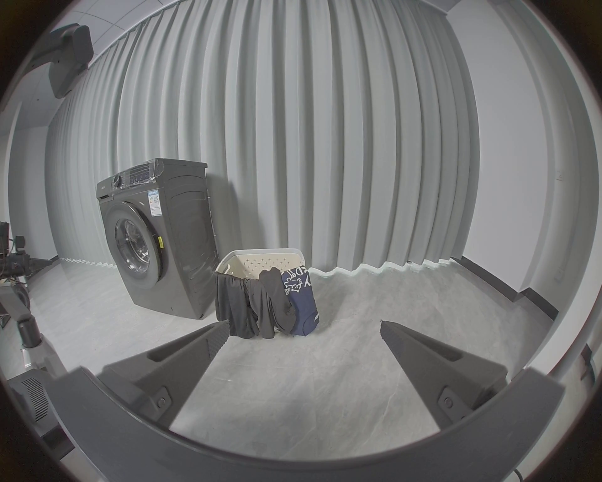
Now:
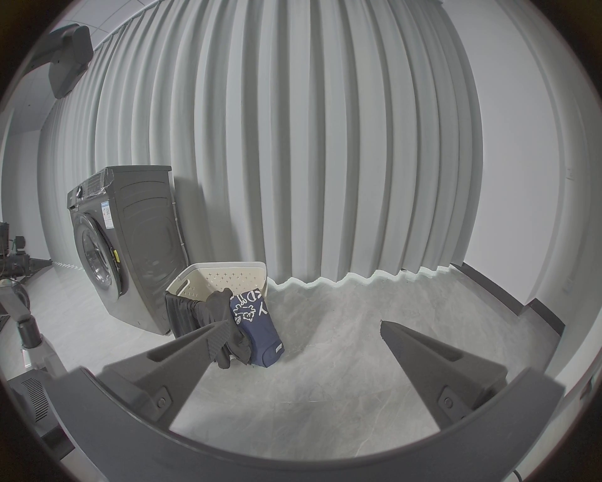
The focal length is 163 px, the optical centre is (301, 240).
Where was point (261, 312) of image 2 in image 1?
[306, 284]
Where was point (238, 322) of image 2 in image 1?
[287, 293]
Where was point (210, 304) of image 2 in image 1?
[263, 279]
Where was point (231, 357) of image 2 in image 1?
[275, 328]
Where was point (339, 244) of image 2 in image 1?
[354, 237]
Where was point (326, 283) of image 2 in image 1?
[342, 272]
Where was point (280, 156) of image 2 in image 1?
[306, 159]
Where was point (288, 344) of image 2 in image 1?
[320, 318]
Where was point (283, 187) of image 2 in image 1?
[308, 186]
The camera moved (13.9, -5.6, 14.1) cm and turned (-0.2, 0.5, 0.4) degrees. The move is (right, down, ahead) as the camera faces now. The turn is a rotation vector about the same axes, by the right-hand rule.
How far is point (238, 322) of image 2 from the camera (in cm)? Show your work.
Same point in image 1: (287, 293)
Lens distortion: too large to triangulate
Estimated depth: about 45.4 cm
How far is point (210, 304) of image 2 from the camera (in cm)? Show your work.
Same point in image 1: (263, 279)
Lens distortion: too large to triangulate
Estimated depth: about 45.1 cm
